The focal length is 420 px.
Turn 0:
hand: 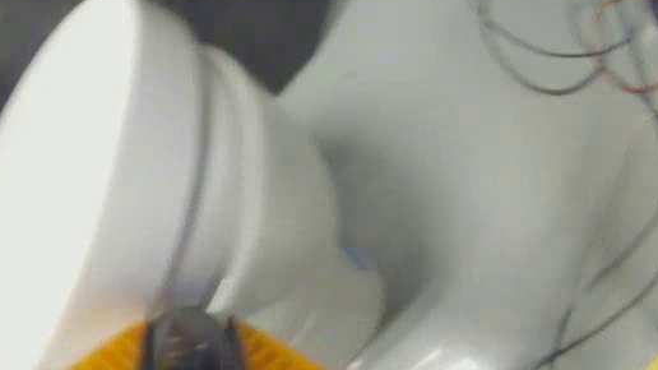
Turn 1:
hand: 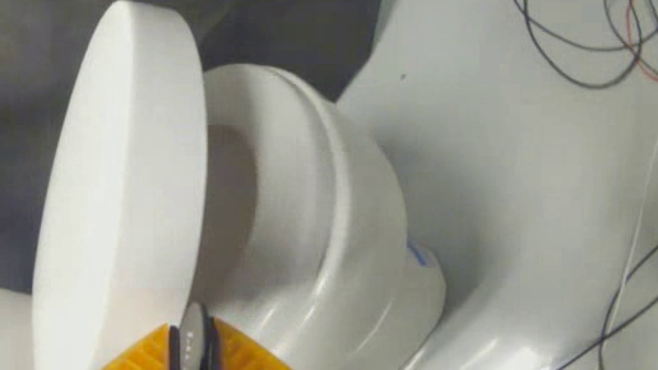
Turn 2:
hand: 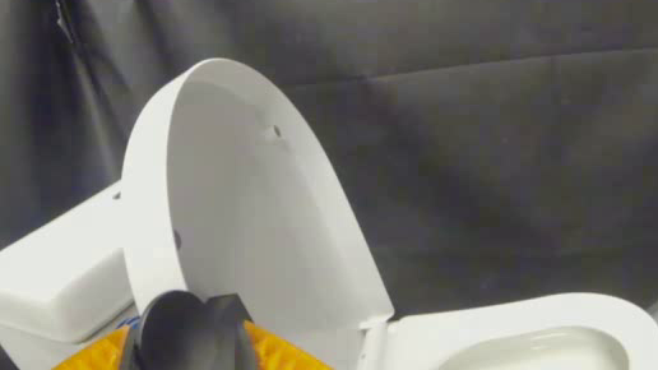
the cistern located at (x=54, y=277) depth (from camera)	17.5cm
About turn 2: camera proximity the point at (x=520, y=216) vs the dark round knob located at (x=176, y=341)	The dark round knob located at (x=176, y=341)
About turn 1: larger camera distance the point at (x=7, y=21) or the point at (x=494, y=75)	The point at (x=494, y=75)
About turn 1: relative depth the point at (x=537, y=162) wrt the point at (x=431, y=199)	-8.9cm
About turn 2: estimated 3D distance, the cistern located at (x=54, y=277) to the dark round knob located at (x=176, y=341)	9.9cm
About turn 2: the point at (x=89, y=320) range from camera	17.9cm
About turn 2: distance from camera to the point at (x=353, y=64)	69.3cm
